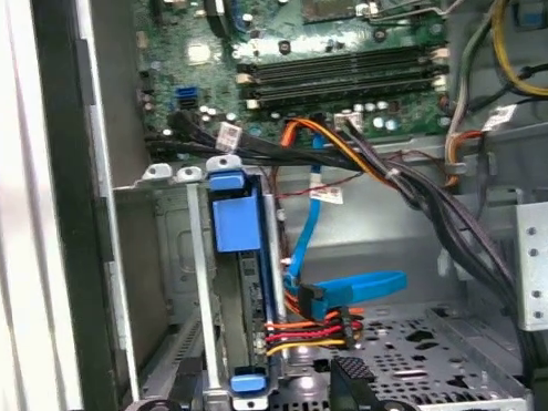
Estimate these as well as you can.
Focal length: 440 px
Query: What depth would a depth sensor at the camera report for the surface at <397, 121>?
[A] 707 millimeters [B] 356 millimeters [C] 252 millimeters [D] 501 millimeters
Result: B
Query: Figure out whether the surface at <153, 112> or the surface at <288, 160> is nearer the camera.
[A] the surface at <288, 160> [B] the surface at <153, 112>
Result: A
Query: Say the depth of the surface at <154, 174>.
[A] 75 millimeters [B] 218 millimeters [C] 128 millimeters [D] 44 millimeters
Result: B
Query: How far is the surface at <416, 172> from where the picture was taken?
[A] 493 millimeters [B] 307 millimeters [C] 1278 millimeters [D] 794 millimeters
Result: B
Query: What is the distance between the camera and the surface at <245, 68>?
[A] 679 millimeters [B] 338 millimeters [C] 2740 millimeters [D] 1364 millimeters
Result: B
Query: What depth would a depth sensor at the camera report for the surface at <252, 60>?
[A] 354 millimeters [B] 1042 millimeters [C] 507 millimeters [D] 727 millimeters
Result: A
